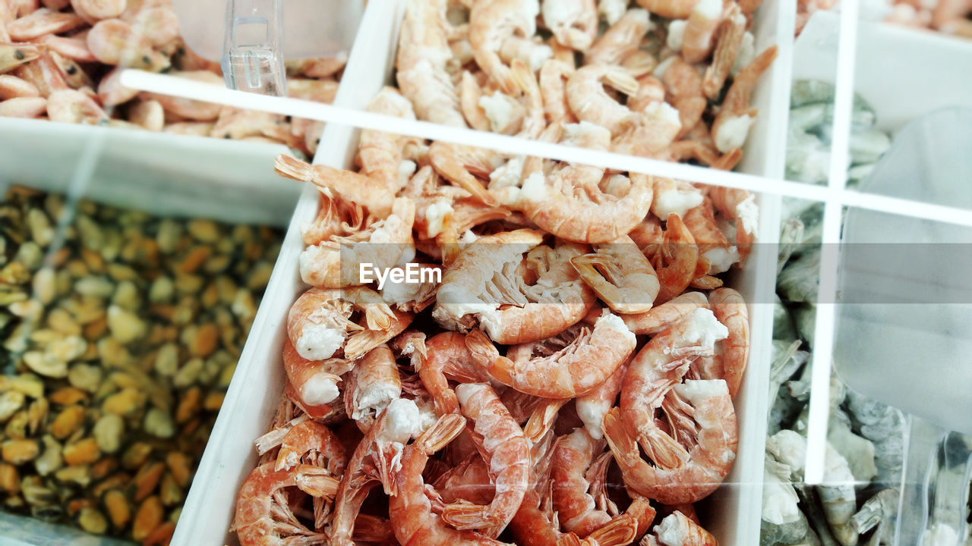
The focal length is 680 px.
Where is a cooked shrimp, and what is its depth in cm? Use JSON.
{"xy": [562, 362], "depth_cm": 32.8}
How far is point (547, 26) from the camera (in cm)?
48.9
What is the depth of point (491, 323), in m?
0.329
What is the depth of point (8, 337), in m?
0.462
